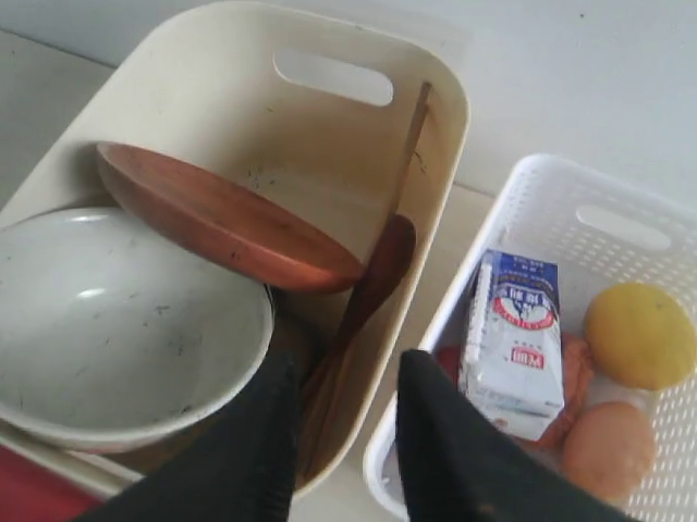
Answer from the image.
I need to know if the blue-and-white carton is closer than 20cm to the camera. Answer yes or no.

No

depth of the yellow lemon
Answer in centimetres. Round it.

The yellow lemon has a depth from the camera of 30cm.

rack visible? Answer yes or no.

No

